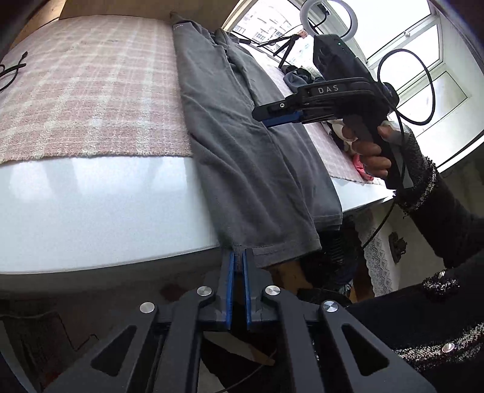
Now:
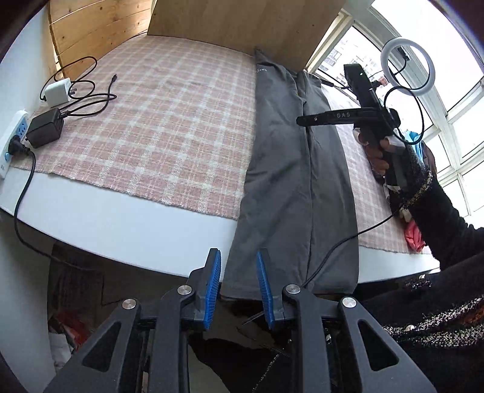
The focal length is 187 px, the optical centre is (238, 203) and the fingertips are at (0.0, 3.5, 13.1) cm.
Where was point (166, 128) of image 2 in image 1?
[82, 77]
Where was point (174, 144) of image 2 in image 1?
[92, 89]
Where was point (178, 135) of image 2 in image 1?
[97, 80]
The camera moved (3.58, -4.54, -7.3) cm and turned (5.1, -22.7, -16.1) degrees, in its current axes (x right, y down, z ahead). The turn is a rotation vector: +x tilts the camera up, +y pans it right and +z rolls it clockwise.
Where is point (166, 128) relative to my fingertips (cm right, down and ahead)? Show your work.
In image 1: (82, 77)
Lens distortion: too large to triangulate
Depth ≈ 24.1 cm
Right of the camera ≈ -10.4 cm
Down from the camera ≈ -10.8 cm
From the fingertips = (right, down, depth) - fingertips = (-10.4, -10.8, 24.1) - (0.0, 3.5, 13.1) = (-10.4, -14.3, 11.0) cm
Between the fingers? no
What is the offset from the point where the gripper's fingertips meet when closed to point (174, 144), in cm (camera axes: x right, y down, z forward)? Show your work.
In image 1: (92, 89)
Lens distortion: too large to triangulate
Depth ≈ 23.5 cm
Right of the camera ≈ -8.8 cm
Down from the camera ≈ -8.0 cm
From the fingertips = (right, down, depth) - fingertips = (-8.8, -8.0, 23.5) - (0.0, 3.5, 13.1) = (-8.8, -11.5, 10.4) cm
Between the fingers? no
